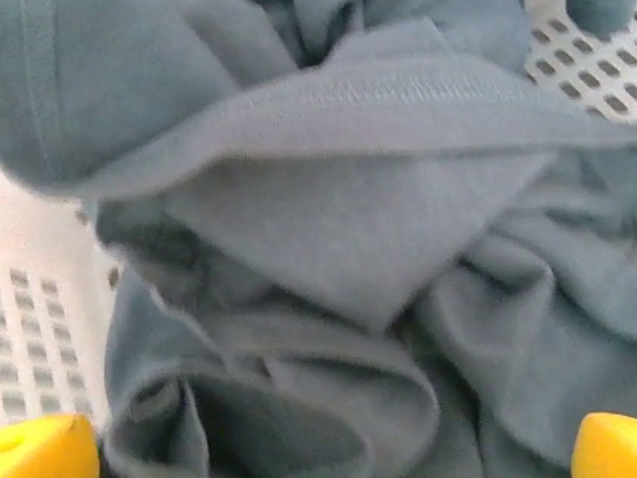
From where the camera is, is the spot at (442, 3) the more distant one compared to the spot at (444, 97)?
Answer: yep
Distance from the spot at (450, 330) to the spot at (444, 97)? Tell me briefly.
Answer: Close to 5.6 cm.
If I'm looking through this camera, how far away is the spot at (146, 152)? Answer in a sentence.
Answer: The spot at (146, 152) sits about 13.1 cm away.
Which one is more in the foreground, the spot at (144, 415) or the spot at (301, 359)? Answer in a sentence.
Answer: Pretty sure it's the spot at (144, 415).
